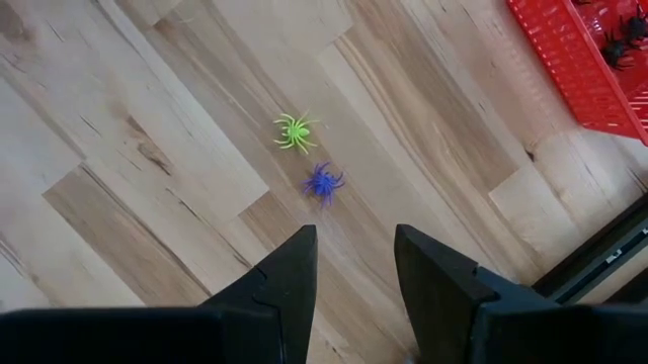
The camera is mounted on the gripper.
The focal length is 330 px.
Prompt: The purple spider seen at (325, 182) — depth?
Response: ~0.253 m

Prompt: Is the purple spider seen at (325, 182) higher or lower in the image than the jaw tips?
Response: Higher

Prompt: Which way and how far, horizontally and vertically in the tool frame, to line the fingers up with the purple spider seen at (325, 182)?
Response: 0.014 m to the left, then 0.033 m down

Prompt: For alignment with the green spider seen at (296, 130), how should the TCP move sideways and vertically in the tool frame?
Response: 0.036 m to the left, then 0.005 m up

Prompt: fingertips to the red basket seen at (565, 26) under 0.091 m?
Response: No

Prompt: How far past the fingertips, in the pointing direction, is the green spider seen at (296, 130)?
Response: ~0.151 m

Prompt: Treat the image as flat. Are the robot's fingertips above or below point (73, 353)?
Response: Above

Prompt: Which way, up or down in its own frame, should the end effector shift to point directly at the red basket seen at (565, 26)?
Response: Up

